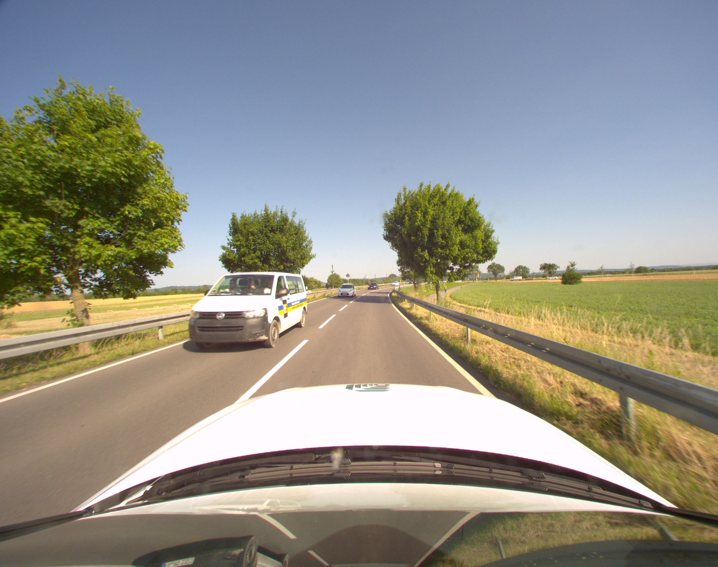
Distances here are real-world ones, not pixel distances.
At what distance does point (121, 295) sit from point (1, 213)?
551cm

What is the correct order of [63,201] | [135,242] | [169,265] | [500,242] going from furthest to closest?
[500,242], [169,265], [135,242], [63,201]

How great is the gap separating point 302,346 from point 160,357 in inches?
115

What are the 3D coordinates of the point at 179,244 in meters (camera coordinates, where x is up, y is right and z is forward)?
(1.09, -5.50, 8.01)

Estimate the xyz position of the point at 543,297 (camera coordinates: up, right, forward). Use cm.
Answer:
(-184, 2157, 3221)

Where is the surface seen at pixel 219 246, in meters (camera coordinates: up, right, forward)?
(2.82, -11.70, 21.74)

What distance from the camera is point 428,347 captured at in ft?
21.1

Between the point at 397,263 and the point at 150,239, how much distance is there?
31087mm

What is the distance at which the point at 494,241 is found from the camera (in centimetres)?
2029

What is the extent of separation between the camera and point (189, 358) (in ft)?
18.3

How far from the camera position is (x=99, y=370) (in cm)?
490

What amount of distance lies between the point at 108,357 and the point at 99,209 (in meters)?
4.68

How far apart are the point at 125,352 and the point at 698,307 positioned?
2878 cm

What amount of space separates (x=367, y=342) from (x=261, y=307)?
9.44 ft

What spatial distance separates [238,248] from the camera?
69.9 ft

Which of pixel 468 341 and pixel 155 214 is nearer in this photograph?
pixel 468 341

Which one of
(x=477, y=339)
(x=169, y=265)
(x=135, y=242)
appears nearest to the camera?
(x=477, y=339)

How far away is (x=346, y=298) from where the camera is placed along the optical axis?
87.1 feet

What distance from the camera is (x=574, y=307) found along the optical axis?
20.3 meters

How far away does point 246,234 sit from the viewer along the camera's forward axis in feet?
68.0

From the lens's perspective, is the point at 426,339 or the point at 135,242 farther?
the point at 135,242

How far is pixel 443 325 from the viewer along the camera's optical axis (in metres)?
8.89

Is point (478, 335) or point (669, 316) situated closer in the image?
point (478, 335)
